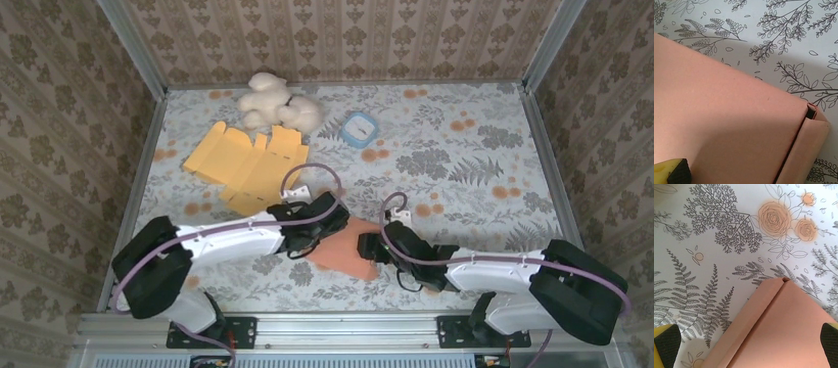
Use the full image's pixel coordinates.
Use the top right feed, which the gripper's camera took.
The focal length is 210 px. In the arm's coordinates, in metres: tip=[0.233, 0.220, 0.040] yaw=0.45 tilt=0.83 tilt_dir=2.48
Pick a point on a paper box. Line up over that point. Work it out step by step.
Paper box: at (696, 120)
Going straight down, the gripper lands at: (765, 167)
Error right in the picture ≈ -0.033 m
Error up in the picture ≈ 0.021 m
Picture right, in the arm's axes = (cos(yaw), sin(yaw)) = (cos(0.45), sin(0.45)) = (0.900, 0.435)
Picture up, in the arm's axes = (-sin(yaw), cos(yaw)) = (-0.435, 0.900)
Move = error right × picture right + error up × picture up = -0.033 × (0.900, 0.435) + 0.021 × (-0.435, 0.900) = (-0.039, 0.005) m
Target = tip + move = (0.233, 0.220) + (-0.039, 0.005) = (0.194, 0.225) m
Distance to move = √((-0.039)² + 0.005²) = 0.039 m
Lined up before the move (within 0.02 m)? 0.039 ≥ 0.02, so no
